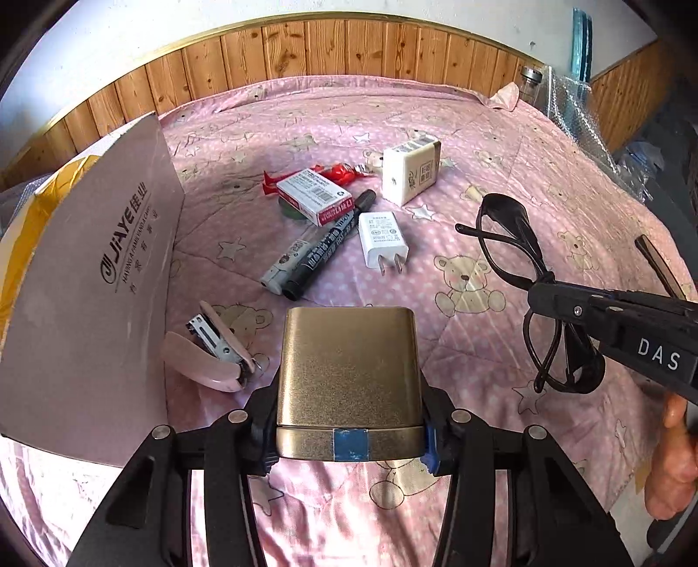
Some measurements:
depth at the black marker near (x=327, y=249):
0.200 metres
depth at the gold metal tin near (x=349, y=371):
0.080 metres
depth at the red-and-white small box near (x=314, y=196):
0.214 metres
